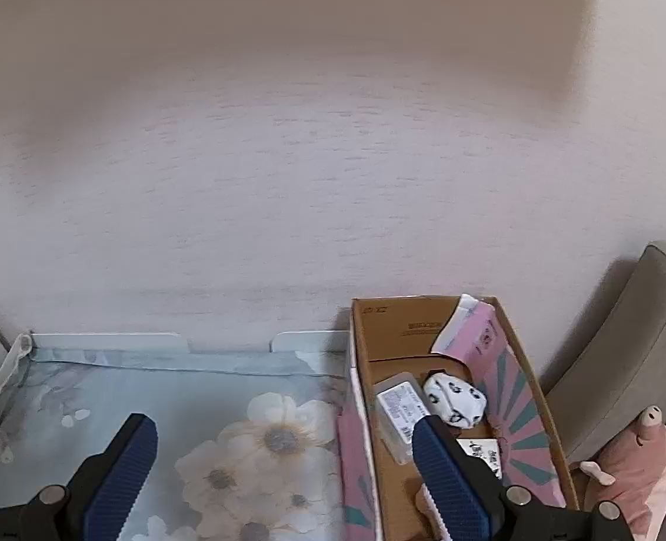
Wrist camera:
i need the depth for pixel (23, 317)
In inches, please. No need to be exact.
14 in
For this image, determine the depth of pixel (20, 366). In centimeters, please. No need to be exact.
35 cm
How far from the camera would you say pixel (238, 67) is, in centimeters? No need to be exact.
24 cm
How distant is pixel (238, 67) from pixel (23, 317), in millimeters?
419 mm
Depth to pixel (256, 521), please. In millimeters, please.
270 mm
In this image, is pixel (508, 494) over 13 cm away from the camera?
no
